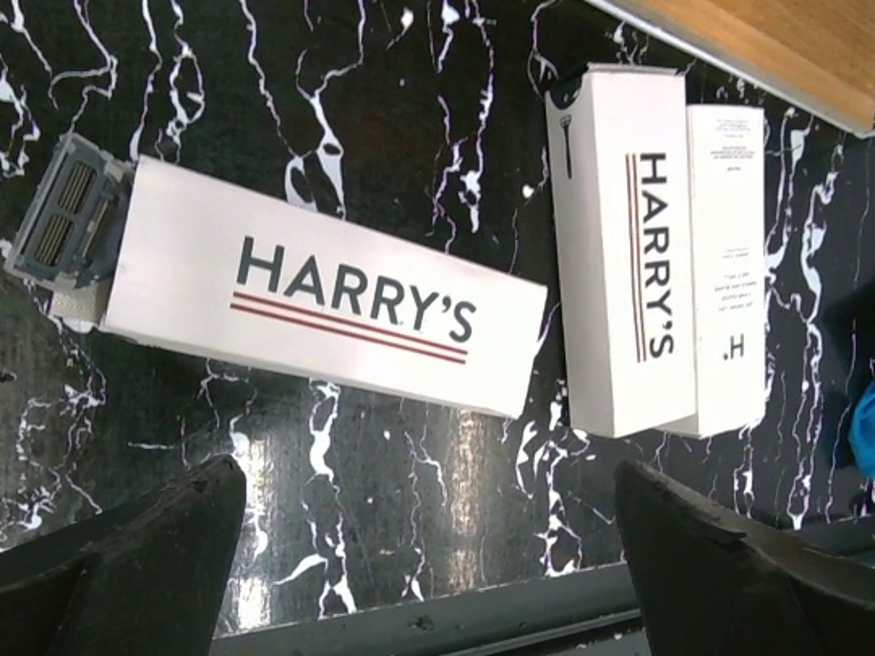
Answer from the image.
### Suppose a sheet of paper hides the photo's right half. Would most of the box at (618, 120) be hidden?
yes

### For someone standing behind the camera and looking the same way, is the box at (618, 120) to their left or right?
right

